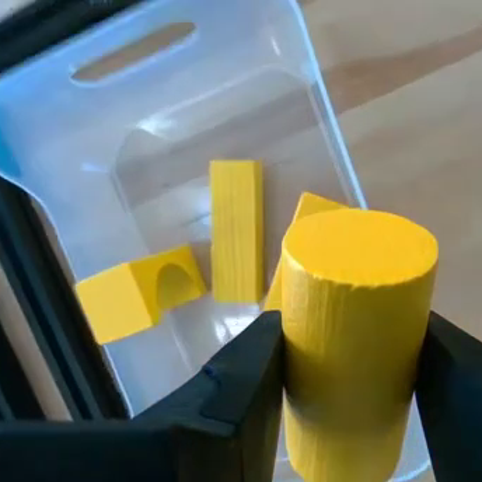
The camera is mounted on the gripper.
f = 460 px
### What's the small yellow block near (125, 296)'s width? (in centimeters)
3.0

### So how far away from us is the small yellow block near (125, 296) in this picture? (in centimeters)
19.6

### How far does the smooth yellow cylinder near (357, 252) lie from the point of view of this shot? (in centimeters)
8.3

